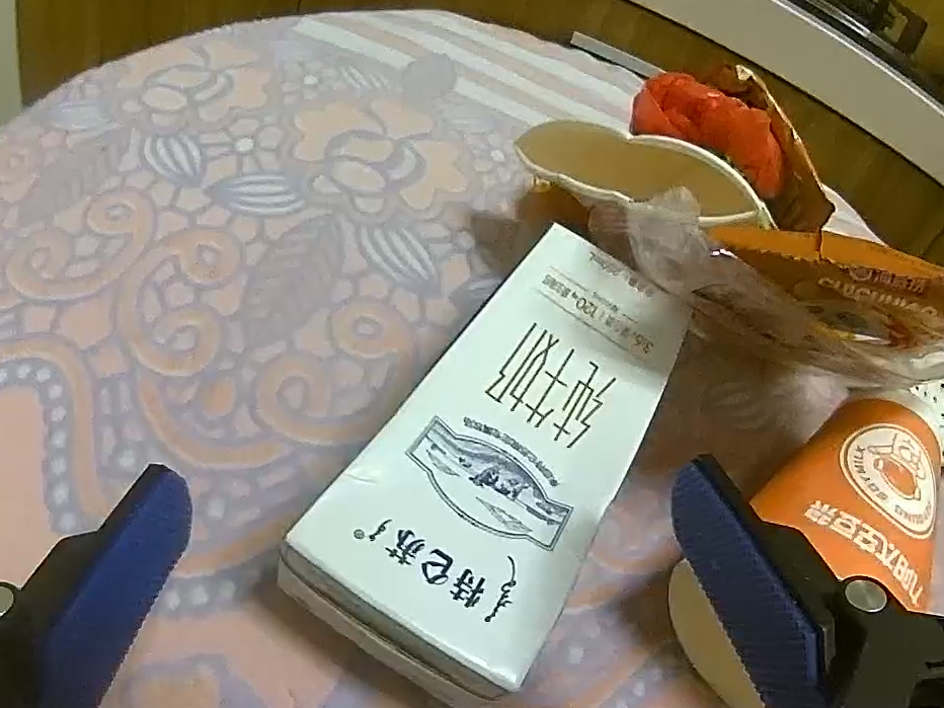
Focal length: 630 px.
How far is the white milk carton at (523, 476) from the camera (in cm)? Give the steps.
Actual size ≈ 5.3 cm
Opposite edges: (406, 398), (600, 527)
Apparent size = √((600 - 406)² + (527 - 398)²) = 233 px
Depth = focal length · actual size / apparent size = 630 · 5.3 / 233 = 14.3 cm
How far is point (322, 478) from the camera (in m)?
0.158
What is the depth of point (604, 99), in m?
0.364
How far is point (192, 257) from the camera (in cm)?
19.6
